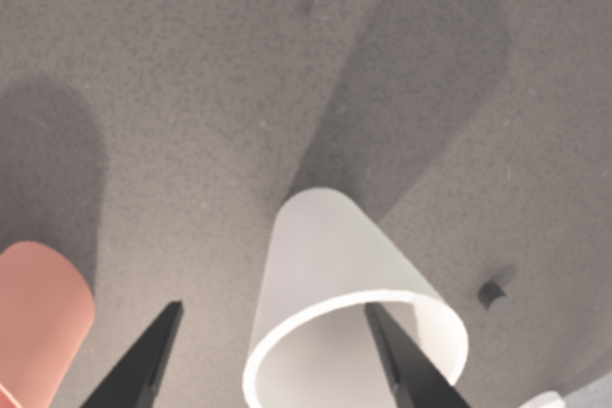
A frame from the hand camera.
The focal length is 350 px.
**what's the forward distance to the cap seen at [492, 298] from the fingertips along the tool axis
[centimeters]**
approx. 8.2 centimeters

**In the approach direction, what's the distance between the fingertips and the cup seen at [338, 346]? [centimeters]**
approx. 3.1 centimeters

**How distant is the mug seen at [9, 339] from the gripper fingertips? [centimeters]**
approx. 14.6 centimeters

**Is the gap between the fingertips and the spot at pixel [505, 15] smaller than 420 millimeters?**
yes

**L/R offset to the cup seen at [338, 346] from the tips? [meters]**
right: 0.030 meters

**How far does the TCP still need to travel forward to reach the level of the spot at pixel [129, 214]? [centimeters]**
approx. 9.5 centimeters

